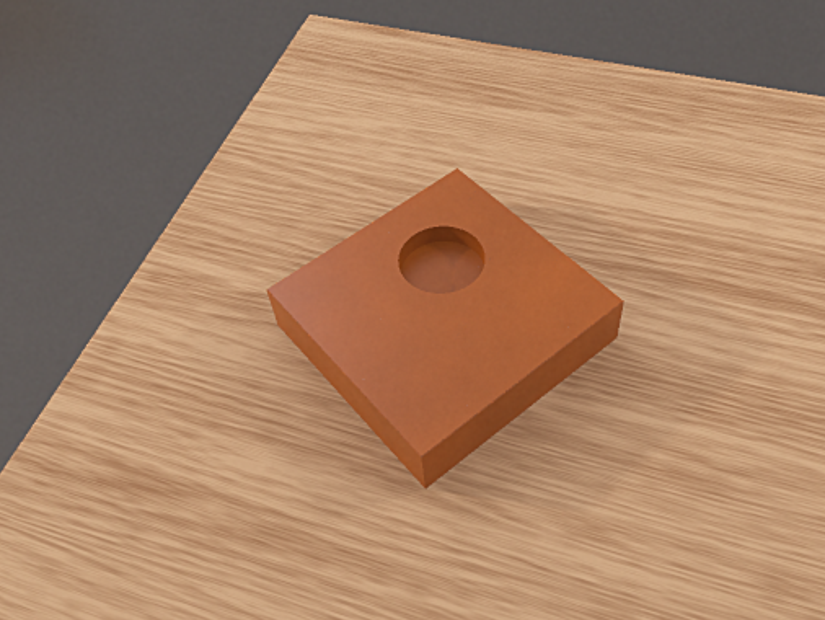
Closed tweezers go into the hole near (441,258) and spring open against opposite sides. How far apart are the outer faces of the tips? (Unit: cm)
About 4.7 cm

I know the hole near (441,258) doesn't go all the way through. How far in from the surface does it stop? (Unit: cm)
About 1.3 cm

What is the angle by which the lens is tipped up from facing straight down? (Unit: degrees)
About 37°

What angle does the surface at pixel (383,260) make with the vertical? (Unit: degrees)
About 90°

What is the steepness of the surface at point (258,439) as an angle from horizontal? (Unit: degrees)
About 0°

